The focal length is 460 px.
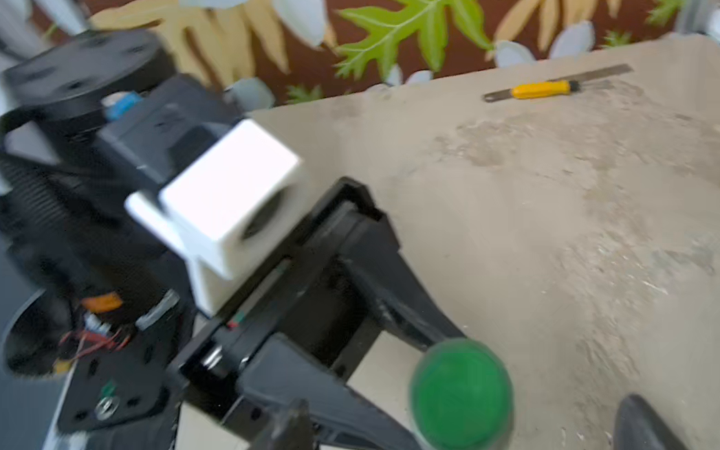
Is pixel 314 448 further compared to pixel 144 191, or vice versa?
pixel 144 191

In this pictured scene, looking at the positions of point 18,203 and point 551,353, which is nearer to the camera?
point 18,203

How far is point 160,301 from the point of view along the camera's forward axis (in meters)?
0.451

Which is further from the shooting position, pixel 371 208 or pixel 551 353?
pixel 551 353

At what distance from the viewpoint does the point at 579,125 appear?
0.519 meters

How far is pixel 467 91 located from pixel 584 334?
0.345 meters

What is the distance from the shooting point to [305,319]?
202mm

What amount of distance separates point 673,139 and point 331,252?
484 mm

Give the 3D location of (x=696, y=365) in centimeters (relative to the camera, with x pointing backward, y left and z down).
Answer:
(-33.2, -26.5, 10.6)

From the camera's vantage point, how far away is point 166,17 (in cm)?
59.3

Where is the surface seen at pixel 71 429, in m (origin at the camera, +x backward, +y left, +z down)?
(-0.410, 0.199, 0.133)

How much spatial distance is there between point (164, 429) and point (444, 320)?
0.974ft

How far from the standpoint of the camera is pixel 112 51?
21.9 centimetres

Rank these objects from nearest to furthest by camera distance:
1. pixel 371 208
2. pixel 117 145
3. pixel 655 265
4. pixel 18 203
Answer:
pixel 117 145 → pixel 371 208 → pixel 18 203 → pixel 655 265

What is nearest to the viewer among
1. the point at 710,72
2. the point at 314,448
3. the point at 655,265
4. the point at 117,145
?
the point at 314,448

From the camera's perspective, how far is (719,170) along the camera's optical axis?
0.438 meters

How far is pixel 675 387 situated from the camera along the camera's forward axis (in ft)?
1.076

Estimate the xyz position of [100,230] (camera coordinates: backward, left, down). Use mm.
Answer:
(-280, 130, 0)

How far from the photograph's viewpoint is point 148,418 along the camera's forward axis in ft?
1.350

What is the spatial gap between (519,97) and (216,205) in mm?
523

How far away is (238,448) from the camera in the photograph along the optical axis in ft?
1.261

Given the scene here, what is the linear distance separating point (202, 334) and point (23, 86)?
0.118m
